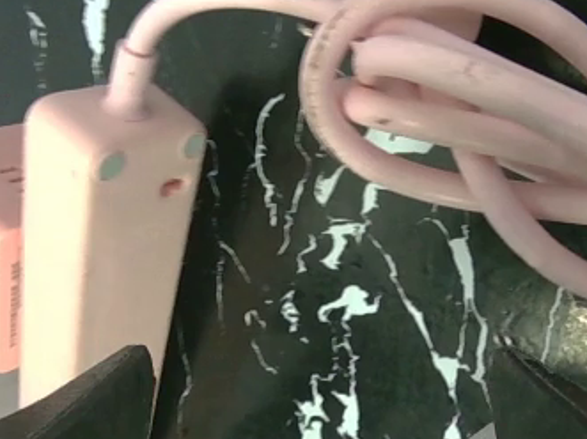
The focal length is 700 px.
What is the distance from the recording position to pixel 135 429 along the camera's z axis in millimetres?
136

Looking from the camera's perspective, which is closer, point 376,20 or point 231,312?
point 376,20

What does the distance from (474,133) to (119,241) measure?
0.113m

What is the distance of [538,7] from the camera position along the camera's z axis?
13.1 cm

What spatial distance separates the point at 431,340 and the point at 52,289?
0.366ft

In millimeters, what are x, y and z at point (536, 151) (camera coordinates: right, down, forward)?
(43, -12, 123)

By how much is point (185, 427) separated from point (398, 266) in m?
0.129

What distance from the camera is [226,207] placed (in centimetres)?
23.1

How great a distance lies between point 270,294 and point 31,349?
0.260 feet

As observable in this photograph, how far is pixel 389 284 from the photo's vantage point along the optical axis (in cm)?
19.6

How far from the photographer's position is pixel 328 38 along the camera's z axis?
131mm

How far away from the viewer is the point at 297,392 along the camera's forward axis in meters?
0.229

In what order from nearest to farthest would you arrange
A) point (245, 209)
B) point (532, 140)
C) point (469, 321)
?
point (532, 140) → point (469, 321) → point (245, 209)

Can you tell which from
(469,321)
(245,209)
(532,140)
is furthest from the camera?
(245,209)

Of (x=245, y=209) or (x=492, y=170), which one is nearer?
(x=492, y=170)

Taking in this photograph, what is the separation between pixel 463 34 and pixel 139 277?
0.124m

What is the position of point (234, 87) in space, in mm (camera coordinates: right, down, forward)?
(-18, -40, 218)

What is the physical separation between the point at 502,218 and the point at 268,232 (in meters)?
0.100

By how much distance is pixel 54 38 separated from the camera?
0.888 ft

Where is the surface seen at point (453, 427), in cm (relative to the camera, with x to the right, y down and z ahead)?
(4.6, 5.9, 19.2)

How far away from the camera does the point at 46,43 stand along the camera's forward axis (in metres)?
0.275

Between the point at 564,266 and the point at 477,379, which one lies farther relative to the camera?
the point at 477,379

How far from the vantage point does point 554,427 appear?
10.5cm
